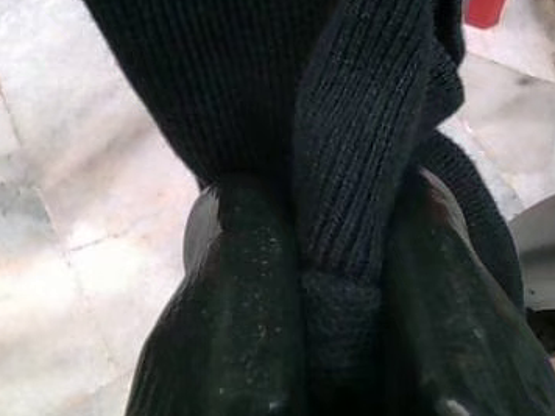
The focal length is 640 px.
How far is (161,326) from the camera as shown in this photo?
0.067m

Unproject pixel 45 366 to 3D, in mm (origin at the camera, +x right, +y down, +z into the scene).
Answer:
(-301, 206, 831)

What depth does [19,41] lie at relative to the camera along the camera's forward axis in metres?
1.014

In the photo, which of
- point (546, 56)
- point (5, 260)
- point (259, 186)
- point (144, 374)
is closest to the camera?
point (144, 374)

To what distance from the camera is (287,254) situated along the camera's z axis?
6.9cm

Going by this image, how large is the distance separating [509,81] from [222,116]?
42.27 inches

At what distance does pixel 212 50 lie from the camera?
0.082 m

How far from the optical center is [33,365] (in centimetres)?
83.1

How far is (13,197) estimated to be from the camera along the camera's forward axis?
91.4 cm

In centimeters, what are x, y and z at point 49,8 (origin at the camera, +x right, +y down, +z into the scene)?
(-38.8, -34.0, 104.1)

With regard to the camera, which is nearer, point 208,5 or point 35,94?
point 208,5

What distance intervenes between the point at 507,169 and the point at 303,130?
3.231ft

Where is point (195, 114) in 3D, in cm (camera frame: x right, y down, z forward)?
(-1.2, -1.3, 8.9)

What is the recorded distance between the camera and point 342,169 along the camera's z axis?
6.8 centimetres

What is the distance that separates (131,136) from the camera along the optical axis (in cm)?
96.3

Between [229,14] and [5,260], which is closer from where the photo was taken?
[229,14]

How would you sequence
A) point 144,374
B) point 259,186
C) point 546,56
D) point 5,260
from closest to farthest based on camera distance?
point 144,374, point 259,186, point 5,260, point 546,56

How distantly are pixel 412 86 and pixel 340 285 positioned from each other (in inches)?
0.92

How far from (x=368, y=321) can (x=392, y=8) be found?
34mm

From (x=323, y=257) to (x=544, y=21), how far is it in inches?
47.57

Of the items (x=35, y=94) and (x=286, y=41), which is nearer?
(x=286, y=41)

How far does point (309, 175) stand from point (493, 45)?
112.5 cm

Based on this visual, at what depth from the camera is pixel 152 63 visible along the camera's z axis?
84mm
